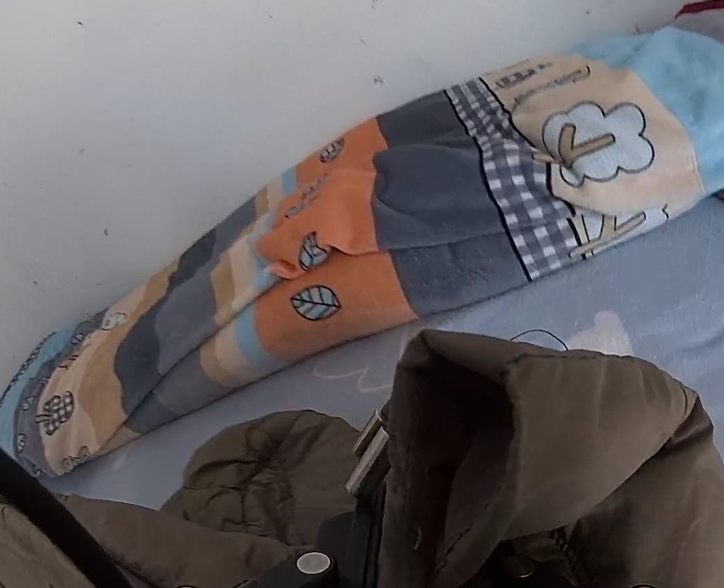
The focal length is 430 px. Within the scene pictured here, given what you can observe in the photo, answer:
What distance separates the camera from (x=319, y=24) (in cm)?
68.5

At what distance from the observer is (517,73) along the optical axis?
0.547m

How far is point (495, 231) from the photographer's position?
0.389 m

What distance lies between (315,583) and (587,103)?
41.9 cm

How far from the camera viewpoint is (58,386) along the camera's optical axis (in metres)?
0.640

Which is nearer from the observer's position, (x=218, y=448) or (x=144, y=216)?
(x=218, y=448)

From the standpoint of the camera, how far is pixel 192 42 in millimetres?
695

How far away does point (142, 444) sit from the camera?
59.3 cm

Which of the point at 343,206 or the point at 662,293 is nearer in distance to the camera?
the point at 662,293

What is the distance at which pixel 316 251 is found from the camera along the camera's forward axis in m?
0.454

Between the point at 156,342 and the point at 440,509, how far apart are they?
551mm

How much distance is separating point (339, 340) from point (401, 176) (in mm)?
188

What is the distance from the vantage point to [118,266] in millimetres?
994

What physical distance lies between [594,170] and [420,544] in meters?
0.348

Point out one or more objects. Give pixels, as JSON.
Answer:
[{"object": "jacket", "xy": [553, 448]}]

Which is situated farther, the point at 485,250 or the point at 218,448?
the point at 485,250

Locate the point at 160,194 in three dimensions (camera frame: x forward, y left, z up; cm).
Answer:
(88.8, 46.5, 24.5)

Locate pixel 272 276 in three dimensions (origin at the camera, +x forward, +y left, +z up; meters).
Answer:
(0.488, 0.104, 0.023)
